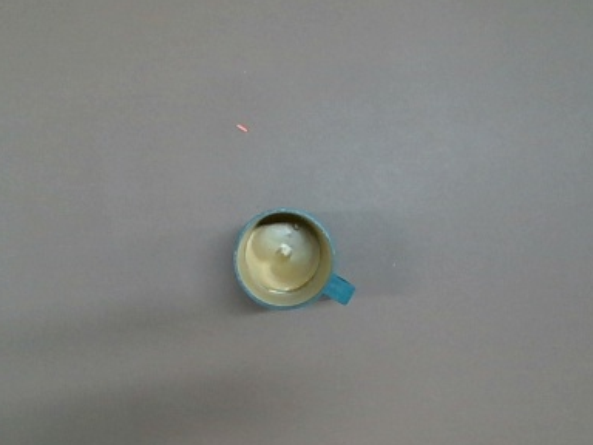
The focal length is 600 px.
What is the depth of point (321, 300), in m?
0.582
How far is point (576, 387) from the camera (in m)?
0.597
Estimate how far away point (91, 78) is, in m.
0.562
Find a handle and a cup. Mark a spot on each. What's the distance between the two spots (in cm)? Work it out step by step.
Handle: at (338, 288), depth: about 56.5 cm
Cup: at (283, 255), depth: about 57.7 cm
Offset across the image: about 6.1 cm
Depth offset = 57.7 - 56.5 = 1.2 cm
Distance = sqrt(offset across the image^2 + depth offset^2) = sqrt(6.1^2 + 1.2^2) = 6.2 cm
